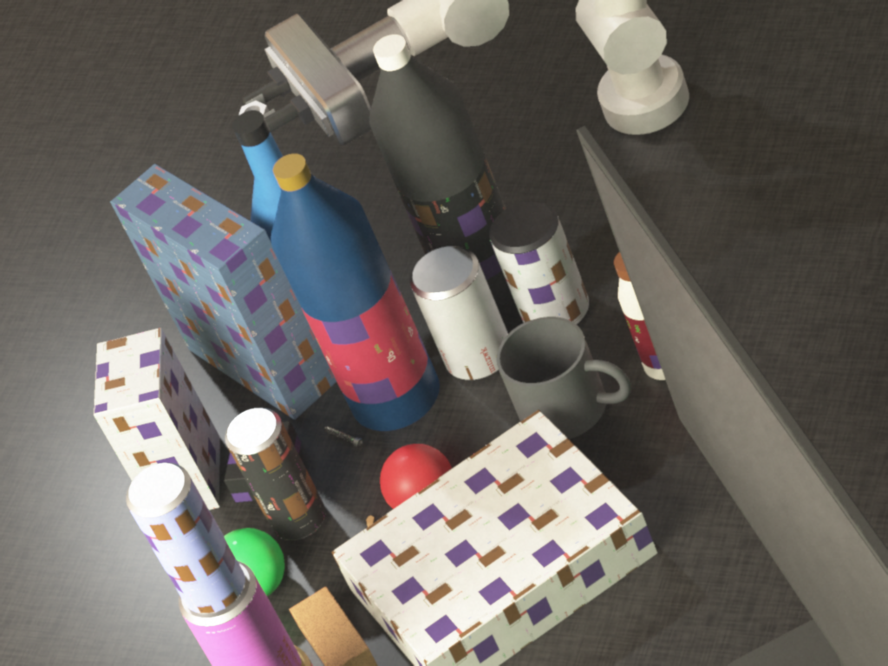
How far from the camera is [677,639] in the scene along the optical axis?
7.893ft

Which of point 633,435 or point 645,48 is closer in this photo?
point 633,435

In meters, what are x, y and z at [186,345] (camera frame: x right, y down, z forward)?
(-0.256, 0.012, 2.823)

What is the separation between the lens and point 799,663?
7.678 feet

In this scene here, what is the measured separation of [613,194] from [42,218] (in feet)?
3.38

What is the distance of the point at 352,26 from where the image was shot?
3.08 m

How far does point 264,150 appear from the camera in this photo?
2557 mm

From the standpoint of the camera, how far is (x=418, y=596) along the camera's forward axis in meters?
2.44

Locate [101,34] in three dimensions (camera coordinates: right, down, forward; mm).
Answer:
(-386, -337, 3204)

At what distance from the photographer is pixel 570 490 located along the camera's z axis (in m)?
2.47

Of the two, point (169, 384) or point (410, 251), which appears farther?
point (410, 251)

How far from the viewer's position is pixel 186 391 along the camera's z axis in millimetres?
2644

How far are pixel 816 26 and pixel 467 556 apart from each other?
740mm

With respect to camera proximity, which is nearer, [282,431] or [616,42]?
[282,431]

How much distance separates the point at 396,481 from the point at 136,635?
0.921ft

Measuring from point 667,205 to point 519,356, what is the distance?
0.833 ft

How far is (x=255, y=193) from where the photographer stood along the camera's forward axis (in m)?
2.60
